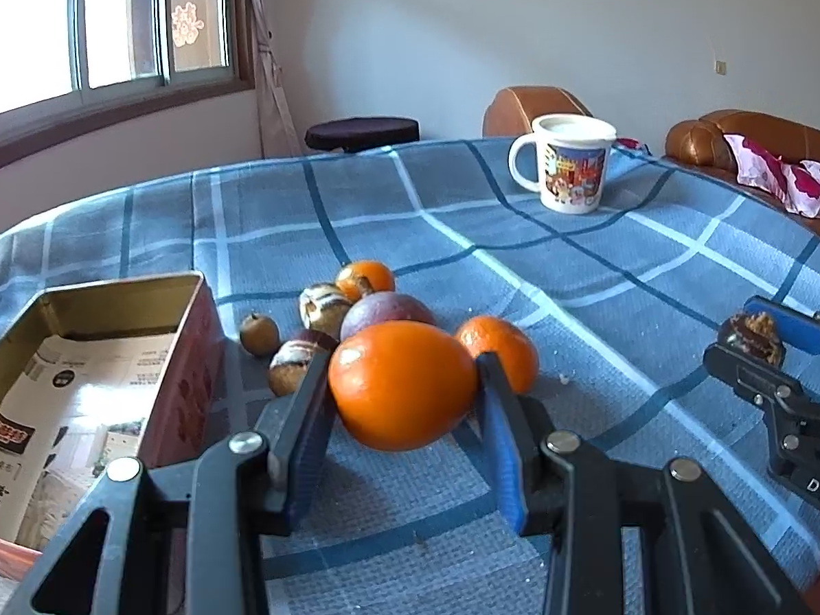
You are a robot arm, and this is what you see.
Question: Which way do you tap the small orange at pixel (x=403, y=382), right or left in this view, to open the gap between it and the mug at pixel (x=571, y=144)? Format: JSON
Answer: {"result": "left"}

Question: To widen the gap between the mug and the small brown fruit at pixel (x=258, y=333) by moving only the small brown fruit at pixel (x=258, y=333), should it be shoved right or left in the image? Format: JSON
Answer: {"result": "left"}

Question: If the photo were cut vertically halfway between the small orange at pixel (x=403, y=382) and the small brown fruit at pixel (x=258, y=333), would the small orange at pixel (x=403, y=382) be on the right or left piece? Format: JSON
Answer: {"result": "right"}

Question: If a portrait-mode effect kept the foreground crisp and blurred the background, which of the small orange at pixel (x=403, y=382) or the small brown fruit at pixel (x=258, y=333) would end up blurrier? Format: JSON
Answer: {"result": "the small brown fruit"}

Question: Of the mug and the purple fruit at pixel (x=376, y=308), is the mug the one that isn't nearer the camera? Format: JSON
Answer: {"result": "yes"}

Question: If a depth cutoff kept only the closer of the mug and the purple fruit at pixel (x=376, y=308), would the mug be cut out? Format: JSON
Answer: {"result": "yes"}

